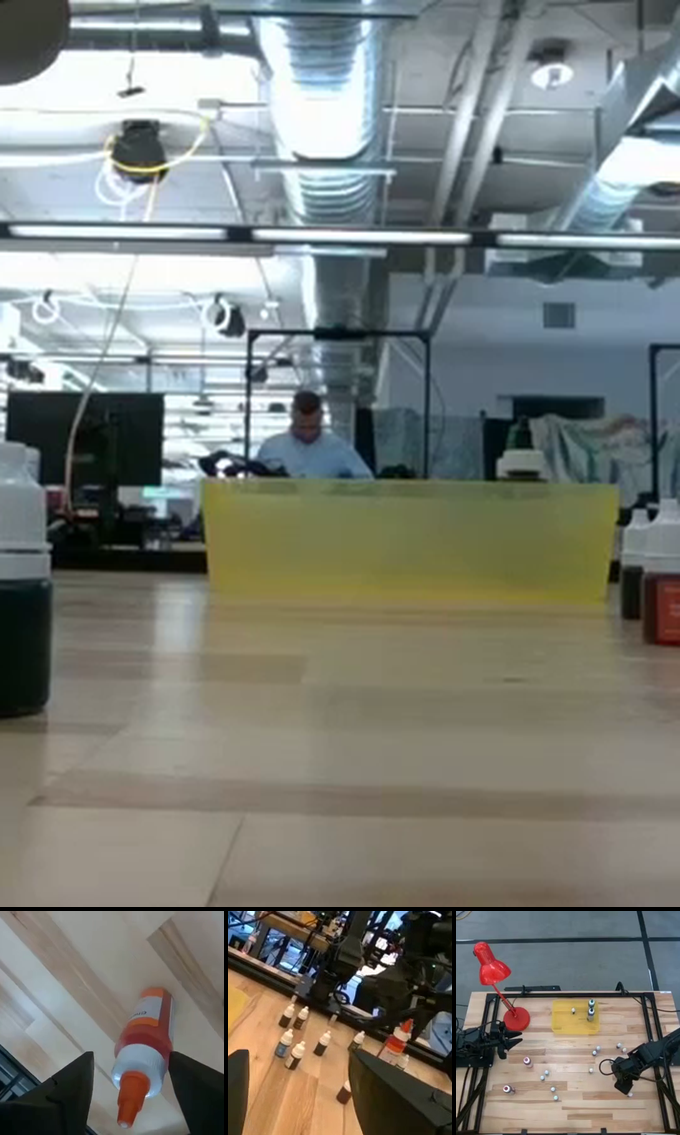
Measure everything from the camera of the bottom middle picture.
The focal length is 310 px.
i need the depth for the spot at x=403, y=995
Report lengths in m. 0.534m
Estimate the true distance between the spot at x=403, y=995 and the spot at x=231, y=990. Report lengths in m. 0.281m
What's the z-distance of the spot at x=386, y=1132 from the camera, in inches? 3.3in
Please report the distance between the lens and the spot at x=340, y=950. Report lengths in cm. 71.2cm
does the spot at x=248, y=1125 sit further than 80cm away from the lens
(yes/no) No
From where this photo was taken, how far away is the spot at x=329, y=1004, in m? 0.784m
